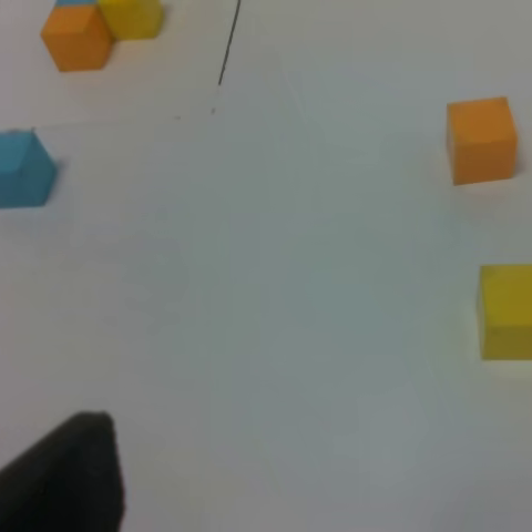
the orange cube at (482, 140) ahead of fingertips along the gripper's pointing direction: 31.5 cm
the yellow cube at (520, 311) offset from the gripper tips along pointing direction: 20.4 cm
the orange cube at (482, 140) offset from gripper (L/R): 9.9 cm right
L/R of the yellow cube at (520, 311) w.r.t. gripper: right
